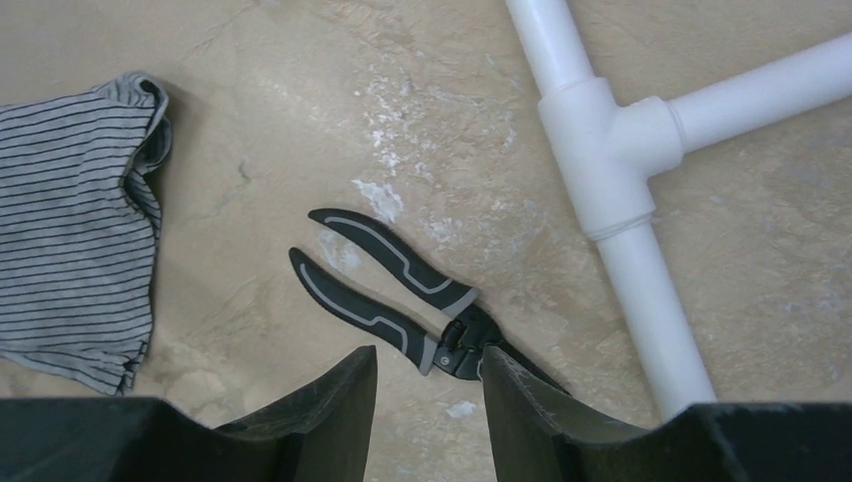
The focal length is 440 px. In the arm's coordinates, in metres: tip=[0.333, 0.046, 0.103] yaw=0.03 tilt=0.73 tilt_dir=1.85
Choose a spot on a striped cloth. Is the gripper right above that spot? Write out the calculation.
Striped cloth: pixel (83, 141)
Spot straight below the gripper: (462, 309)
Offset right in the picture ≈ -0.247 m
Offset up in the picture ≈ 0.101 m
Picture right, in the arm's axes = (cos(yaw), sin(yaw)) = (cos(0.03), sin(0.03)) = (1.000, 0.030)
Picture up, in the arm's axes = (-sin(yaw), cos(yaw)) = (-0.030, 1.000)
Move = offset right × picture right + offset up × picture up = -0.247 × (1.000, 0.030) + 0.101 × (-0.030, 1.000) = (-0.250, 0.094) m
New position = tip + move = (0.333, 0.046) + (-0.250, 0.094) = (0.083, 0.140) m
Distance to move = √((-0.250)² + 0.094²) = 0.267 m
Lined up (within 0.02 m)? 0.267 ≥ 0.02, so no
